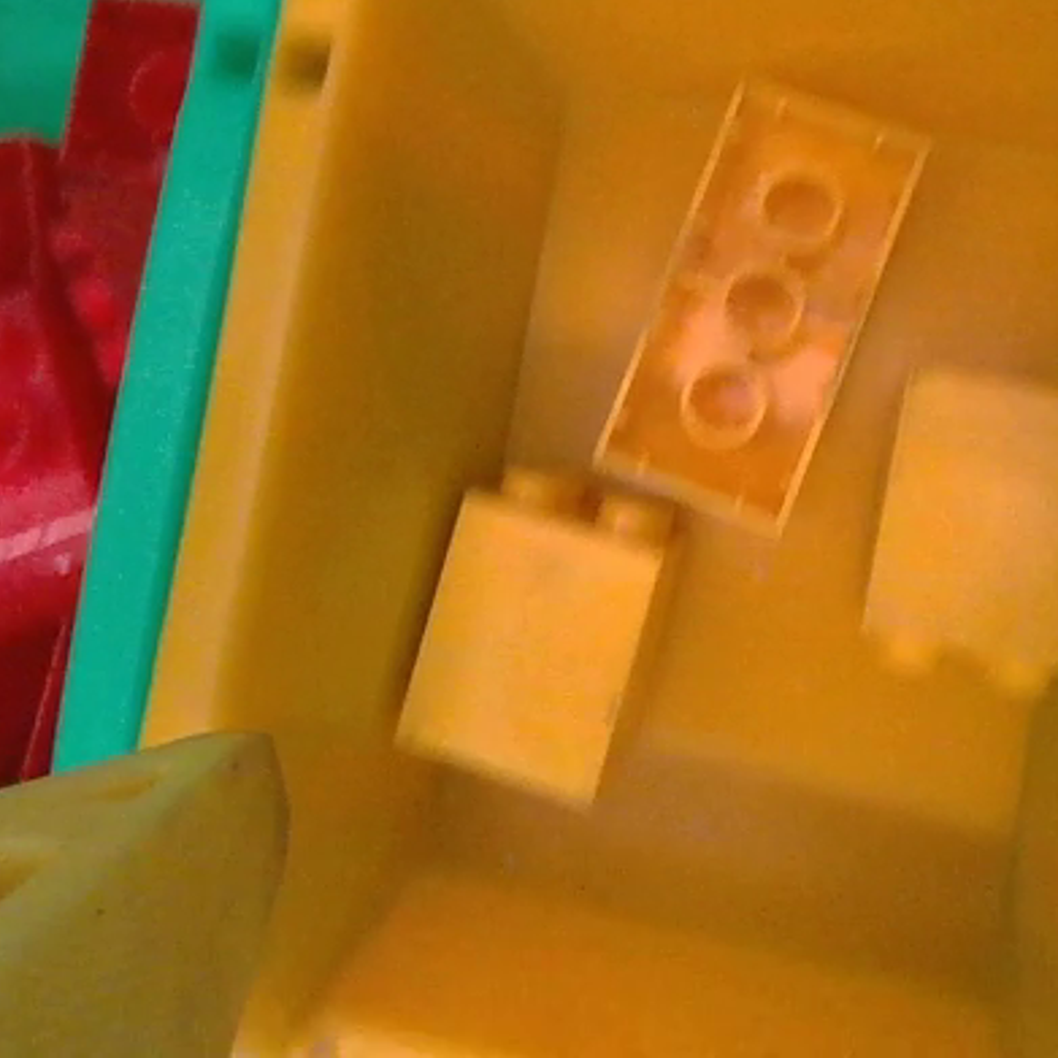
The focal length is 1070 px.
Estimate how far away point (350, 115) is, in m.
0.122
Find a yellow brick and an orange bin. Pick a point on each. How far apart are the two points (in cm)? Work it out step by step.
Yellow brick: at (1002, 496), depth ≈ 14.8 cm
Orange bin: at (834, 853), depth ≈ 18.0 cm
Difference in the image plane ≈ 6.6 cm
Depth difference = 18.0 - 14.8 = 3.2 cm
Total distance = √(difference in the image plane² + depth difference²) = √(6.6² + 3.2²) = 7.3 cm
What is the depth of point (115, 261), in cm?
16.8
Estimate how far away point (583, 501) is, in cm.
16.6
